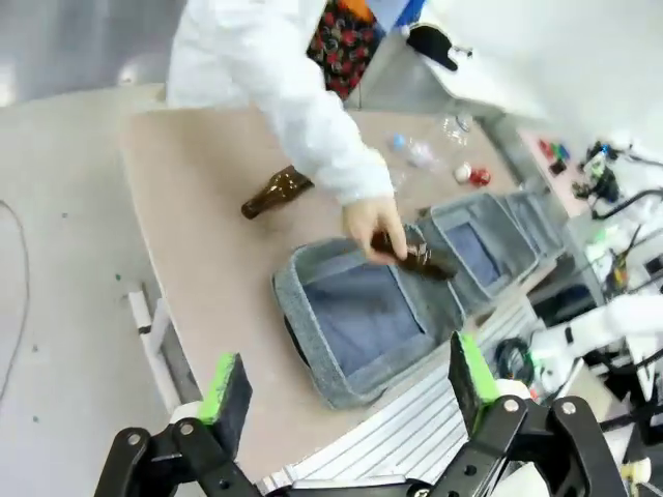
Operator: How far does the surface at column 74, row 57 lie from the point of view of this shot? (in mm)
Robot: 1187 mm.
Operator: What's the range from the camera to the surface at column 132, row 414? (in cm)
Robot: 102.5 cm.
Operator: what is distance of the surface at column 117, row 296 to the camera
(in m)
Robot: 1.167 m.
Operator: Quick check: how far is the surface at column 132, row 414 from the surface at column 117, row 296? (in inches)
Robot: 16.2 in.
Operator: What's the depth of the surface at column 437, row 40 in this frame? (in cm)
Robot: 131.9 cm.
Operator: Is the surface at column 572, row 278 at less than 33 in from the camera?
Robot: No.
